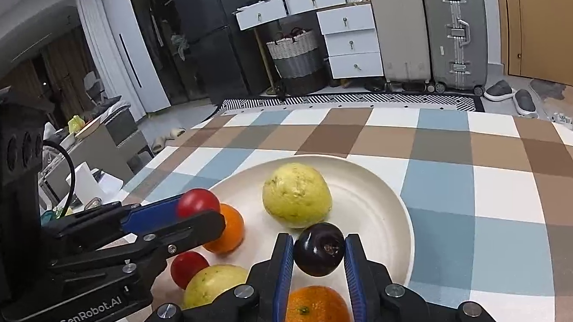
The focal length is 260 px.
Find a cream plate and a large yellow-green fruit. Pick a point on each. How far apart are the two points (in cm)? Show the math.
Cream plate: pixel (384, 209), depth ≈ 18.4 cm
Large yellow-green fruit: pixel (296, 195), depth ≈ 17.6 cm
Difference across the image ≈ 6.5 cm
Depth difference = 18.4 - 17.6 = 0.8 cm
Straight-line distance = √(difference across the image² + depth difference²) = √(6.5² + 0.8²) = 6.5 cm
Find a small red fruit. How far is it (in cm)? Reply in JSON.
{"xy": [188, 267], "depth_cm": 16.2}
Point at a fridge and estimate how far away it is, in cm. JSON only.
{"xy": [205, 25], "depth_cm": 184.8}
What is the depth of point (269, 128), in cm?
38.3
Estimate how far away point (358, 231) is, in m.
0.188
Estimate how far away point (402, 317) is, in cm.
6.6
